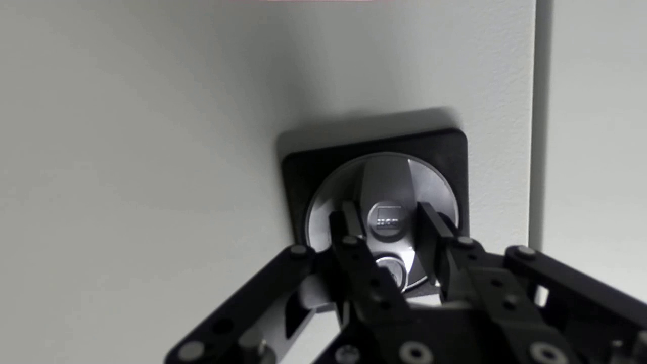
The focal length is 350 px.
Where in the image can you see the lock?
[394, 273]

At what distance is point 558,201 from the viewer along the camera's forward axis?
0.569ft

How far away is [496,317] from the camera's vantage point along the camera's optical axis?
0.267 feet

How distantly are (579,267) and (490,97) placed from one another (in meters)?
0.108

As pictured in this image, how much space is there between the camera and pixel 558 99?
159 mm

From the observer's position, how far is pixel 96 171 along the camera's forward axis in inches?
6.19

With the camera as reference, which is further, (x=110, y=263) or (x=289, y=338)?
(x=110, y=263)

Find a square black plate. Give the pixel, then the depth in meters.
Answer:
(318, 162), 0.159 meters

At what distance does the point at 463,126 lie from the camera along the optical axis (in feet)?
0.523

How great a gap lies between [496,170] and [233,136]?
125 millimetres

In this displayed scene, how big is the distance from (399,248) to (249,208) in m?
0.073

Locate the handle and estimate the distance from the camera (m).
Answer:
(388, 194), 0.157 m

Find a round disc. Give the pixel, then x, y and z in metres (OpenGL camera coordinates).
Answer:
[437, 184], at (0.056, -0.001, -0.162)

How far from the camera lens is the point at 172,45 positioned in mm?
143

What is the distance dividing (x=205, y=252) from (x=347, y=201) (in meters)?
0.075

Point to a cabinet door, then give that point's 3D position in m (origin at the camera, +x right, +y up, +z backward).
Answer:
(177, 152), at (-0.064, 0.013, -0.157)

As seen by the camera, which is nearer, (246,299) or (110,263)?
(246,299)

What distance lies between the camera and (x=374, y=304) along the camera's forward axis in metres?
0.087

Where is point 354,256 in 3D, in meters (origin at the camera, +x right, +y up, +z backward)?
(0.012, -0.025, -0.115)

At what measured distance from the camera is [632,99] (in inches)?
6.32

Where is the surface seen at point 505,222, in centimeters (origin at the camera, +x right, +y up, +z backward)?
(9.4, -2.1, -17.4)
